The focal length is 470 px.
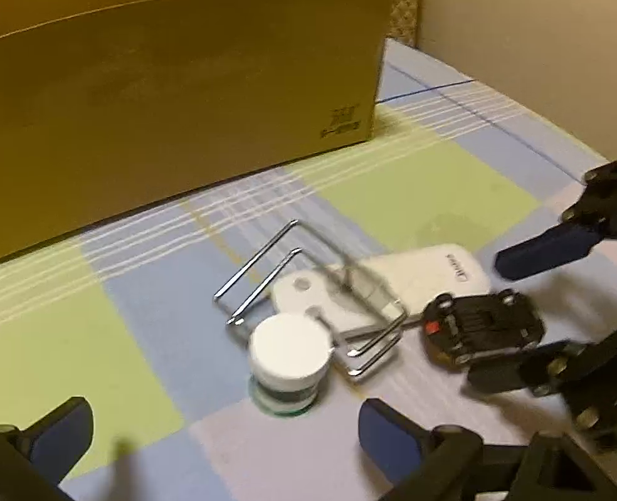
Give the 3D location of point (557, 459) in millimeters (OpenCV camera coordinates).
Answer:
(55, 42, 82)

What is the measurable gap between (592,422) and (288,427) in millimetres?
120

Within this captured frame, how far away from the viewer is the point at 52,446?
9.6 cm

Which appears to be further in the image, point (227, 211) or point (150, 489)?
point (227, 211)

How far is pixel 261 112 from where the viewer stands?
0.911ft

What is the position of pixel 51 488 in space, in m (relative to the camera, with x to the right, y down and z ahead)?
(-0.043, 0.041, 0.063)

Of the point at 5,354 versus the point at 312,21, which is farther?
the point at 312,21

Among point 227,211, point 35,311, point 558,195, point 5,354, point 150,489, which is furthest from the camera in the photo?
point 558,195

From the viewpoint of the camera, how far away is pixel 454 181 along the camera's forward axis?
1.078 ft

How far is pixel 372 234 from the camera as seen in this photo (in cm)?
27.6

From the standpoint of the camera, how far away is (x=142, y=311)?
0.714 ft

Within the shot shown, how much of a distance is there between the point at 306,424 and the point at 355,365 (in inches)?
1.45

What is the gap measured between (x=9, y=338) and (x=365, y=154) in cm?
26.7

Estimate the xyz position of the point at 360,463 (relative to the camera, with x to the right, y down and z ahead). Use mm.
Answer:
(23, 84, 172)

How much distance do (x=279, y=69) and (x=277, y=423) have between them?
196mm

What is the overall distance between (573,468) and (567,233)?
147mm

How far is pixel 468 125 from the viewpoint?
0.400 m

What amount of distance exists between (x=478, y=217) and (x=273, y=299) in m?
0.164

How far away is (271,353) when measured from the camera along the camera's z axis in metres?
0.170

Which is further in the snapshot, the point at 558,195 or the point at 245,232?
the point at 558,195

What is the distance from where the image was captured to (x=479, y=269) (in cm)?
24.1

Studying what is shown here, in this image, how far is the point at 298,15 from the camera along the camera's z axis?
0.245 metres

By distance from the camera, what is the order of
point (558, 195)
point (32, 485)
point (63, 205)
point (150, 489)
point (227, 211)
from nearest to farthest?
point (32, 485) → point (150, 489) → point (63, 205) → point (227, 211) → point (558, 195)
